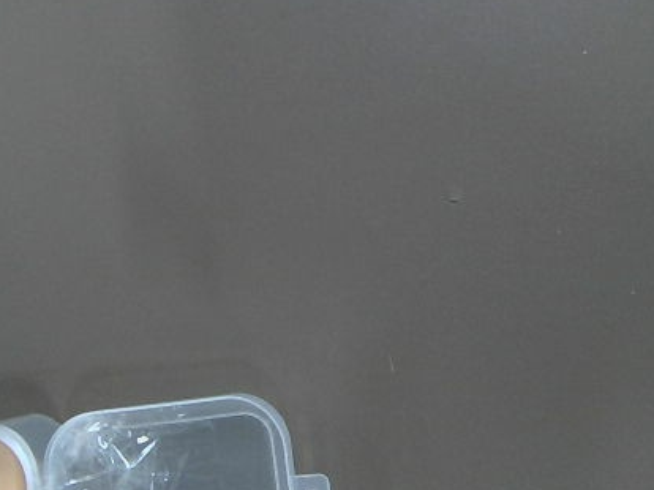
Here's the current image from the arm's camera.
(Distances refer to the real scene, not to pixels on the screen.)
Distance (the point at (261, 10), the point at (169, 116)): 2.5 inches
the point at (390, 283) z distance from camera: 12.2 inches
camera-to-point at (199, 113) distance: 13.0 inches
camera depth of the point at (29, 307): 13.5 inches
